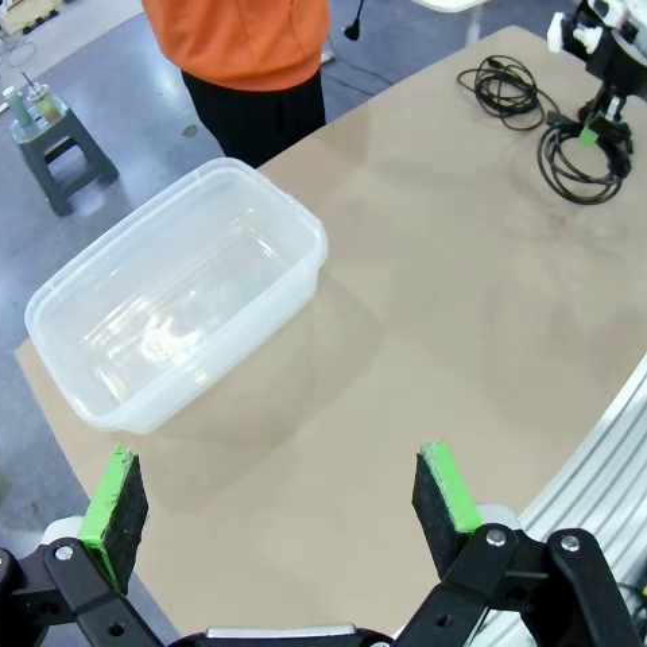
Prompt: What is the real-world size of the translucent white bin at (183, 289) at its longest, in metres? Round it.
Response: about 0.33 m

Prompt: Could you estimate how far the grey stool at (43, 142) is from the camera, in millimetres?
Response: about 1672 mm

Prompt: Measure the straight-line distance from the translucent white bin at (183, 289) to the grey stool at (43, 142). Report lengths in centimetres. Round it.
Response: about 148 cm

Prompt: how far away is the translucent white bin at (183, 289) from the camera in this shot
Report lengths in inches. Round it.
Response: about 25 in

